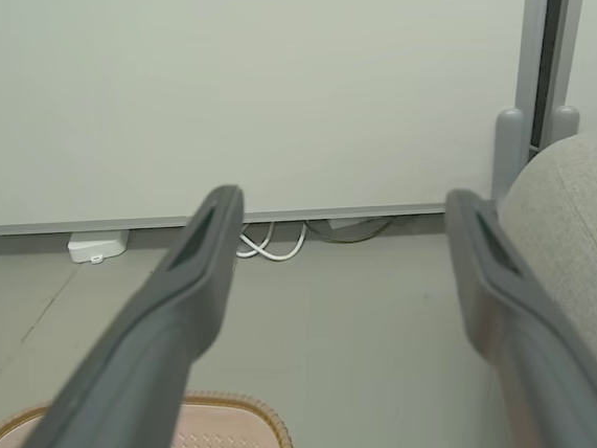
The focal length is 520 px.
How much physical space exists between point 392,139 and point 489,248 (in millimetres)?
692

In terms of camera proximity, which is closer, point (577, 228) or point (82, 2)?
point (577, 228)

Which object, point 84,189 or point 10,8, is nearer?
point 10,8

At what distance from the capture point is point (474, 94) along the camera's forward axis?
0.701 metres

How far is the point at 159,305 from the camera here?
7.9cm

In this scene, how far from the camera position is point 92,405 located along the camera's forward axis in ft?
0.221

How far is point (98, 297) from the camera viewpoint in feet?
2.843

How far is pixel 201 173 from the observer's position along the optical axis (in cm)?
82.9

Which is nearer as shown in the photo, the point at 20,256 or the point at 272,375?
the point at 272,375

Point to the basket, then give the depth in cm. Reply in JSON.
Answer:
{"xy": [227, 442], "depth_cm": 50.9}

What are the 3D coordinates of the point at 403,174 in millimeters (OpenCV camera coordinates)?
(164, -79, 793)

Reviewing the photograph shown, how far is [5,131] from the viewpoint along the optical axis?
32.18 inches

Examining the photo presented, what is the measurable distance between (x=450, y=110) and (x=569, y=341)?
70.1 cm

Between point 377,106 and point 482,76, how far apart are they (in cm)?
15.4

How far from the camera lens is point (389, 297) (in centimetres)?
77.6

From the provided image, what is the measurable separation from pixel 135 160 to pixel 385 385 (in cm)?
50.7

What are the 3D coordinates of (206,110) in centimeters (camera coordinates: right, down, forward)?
(-13.7, -16.9, 76.1)

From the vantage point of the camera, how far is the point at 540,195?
1.346ft
